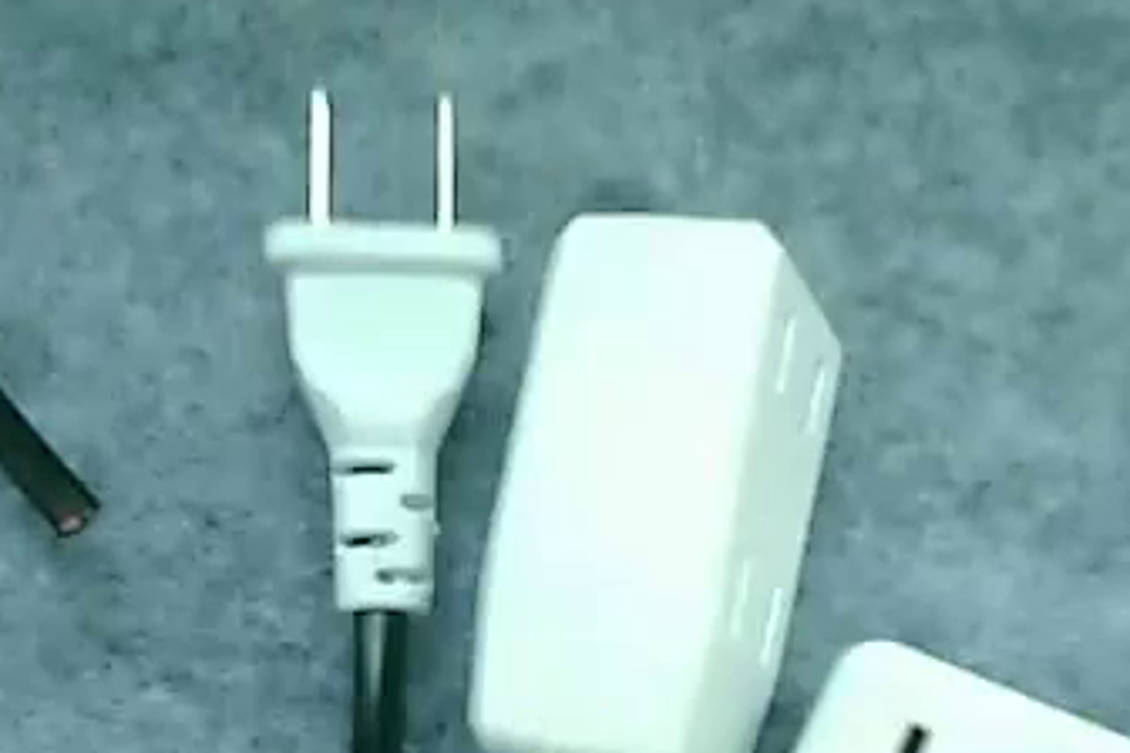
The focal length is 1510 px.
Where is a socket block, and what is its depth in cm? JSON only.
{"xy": [654, 502], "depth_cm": 12.9}
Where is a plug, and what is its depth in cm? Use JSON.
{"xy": [385, 371], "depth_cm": 15.2}
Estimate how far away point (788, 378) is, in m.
0.132
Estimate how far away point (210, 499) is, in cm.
16.8
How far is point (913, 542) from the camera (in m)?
0.146
